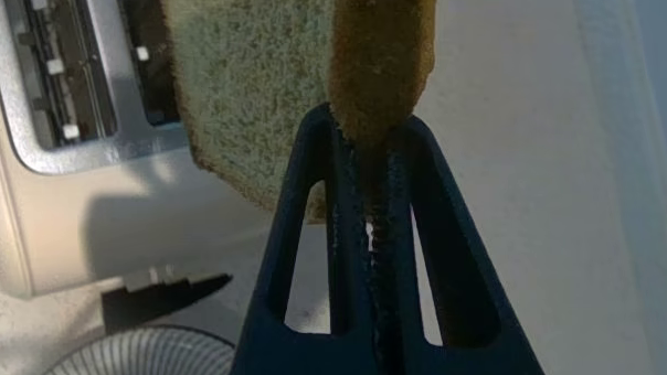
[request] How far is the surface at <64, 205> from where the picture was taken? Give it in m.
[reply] 0.27 m
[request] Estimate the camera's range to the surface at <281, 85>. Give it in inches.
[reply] 5 in
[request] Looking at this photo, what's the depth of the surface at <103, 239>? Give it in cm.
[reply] 28 cm
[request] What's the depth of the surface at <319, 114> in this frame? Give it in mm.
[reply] 110 mm
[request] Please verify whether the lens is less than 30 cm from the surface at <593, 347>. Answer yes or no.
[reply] No
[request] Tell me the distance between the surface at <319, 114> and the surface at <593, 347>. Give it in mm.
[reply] 581 mm
